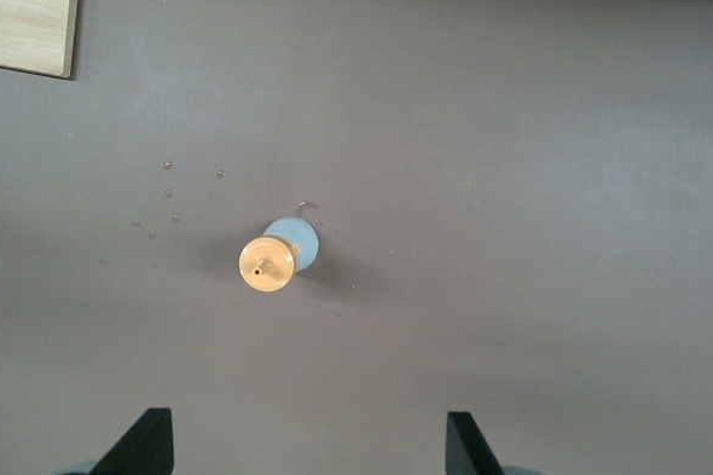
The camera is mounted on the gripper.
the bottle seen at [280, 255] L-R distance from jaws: left by 4.6 cm
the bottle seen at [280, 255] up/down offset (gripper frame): up by 2.2 cm
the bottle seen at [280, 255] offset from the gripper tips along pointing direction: 28.7 cm
